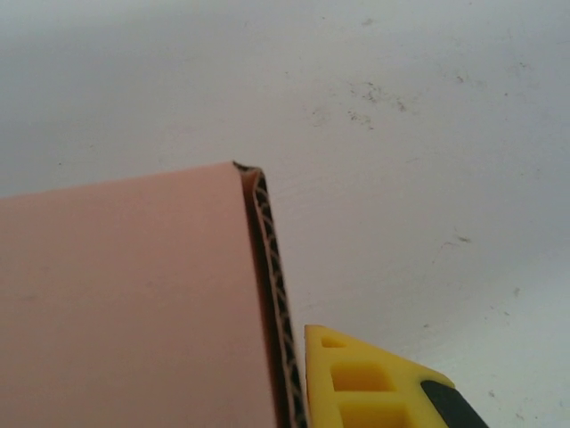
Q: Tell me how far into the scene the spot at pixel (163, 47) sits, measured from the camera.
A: Its depth is about 17.2 cm.
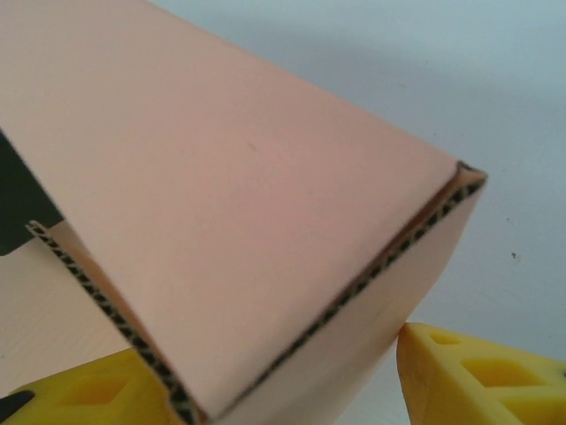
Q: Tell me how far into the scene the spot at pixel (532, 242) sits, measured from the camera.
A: Its depth is about 18.3 cm.
